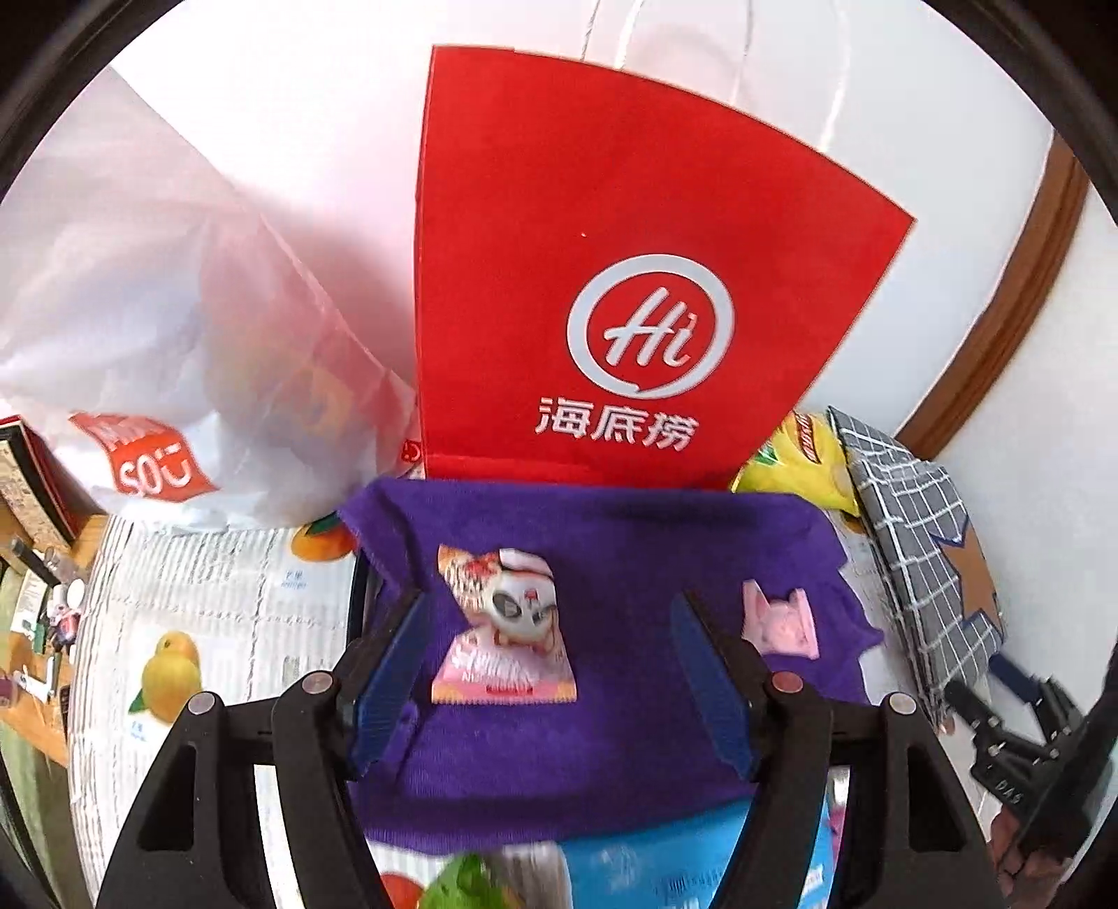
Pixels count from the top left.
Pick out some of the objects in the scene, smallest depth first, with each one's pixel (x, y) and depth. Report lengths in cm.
1. red paper bag: [621, 278], 16.9 cm
2. pink snack package: [513, 650], 20.1 cm
3. purple cloth: [634, 749], 21.2 cm
4. small pink toy: [787, 628], 25.6 cm
5. yellow chip bag: [804, 458], 34.3 cm

